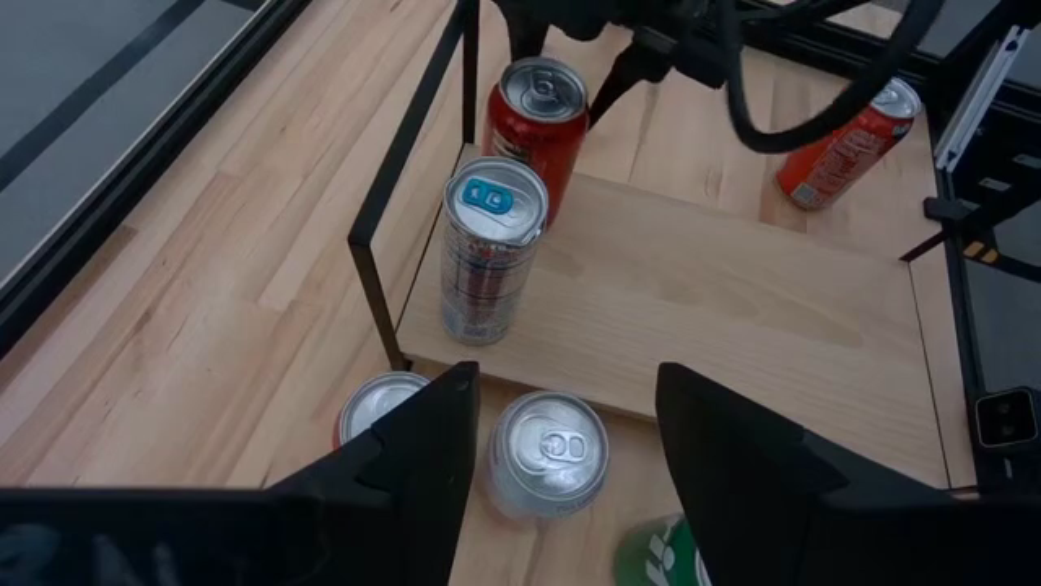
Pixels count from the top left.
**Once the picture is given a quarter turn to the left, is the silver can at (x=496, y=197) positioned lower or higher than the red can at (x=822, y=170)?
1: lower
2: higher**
1: lower

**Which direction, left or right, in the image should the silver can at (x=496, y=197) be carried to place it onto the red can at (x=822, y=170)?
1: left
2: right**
2: right

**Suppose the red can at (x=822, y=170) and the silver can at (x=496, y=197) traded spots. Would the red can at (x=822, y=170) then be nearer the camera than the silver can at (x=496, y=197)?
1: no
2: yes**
2: yes

